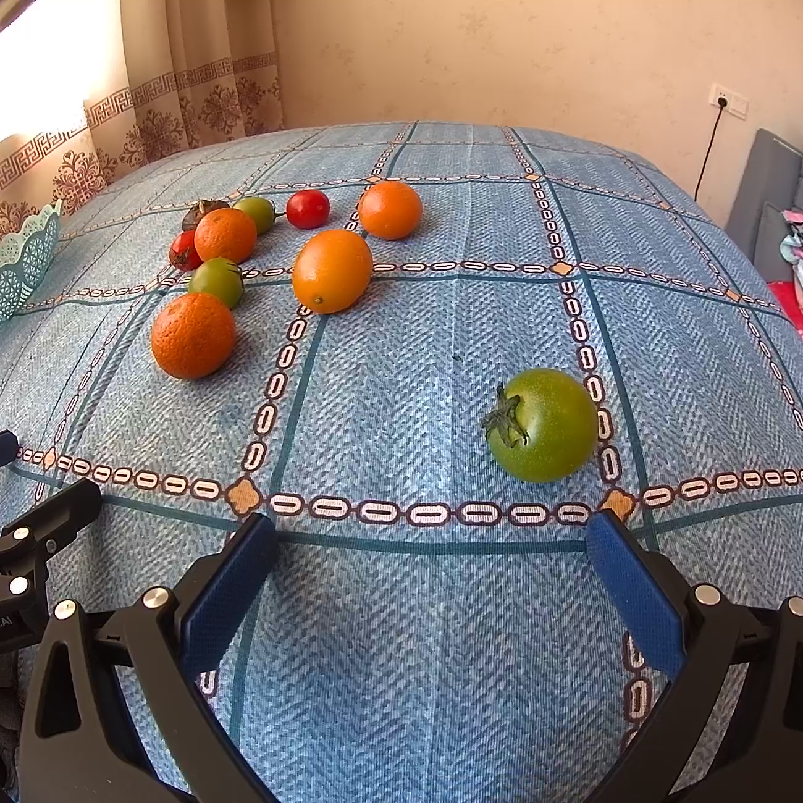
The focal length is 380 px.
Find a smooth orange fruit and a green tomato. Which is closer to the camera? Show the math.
Smooth orange fruit: pixel (333, 266), depth ≈ 15.0 cm
Green tomato: pixel (543, 427), depth ≈ 10.0 cm
Depths: 10.0 < 15.0
Closer to the camera: green tomato
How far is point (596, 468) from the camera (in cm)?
12.2
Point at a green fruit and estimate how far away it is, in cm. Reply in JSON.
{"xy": [220, 277], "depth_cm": 15.8}
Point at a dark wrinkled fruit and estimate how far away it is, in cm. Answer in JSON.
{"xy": [203, 207], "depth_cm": 21.0}
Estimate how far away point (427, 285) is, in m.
0.18
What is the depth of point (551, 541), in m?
0.11
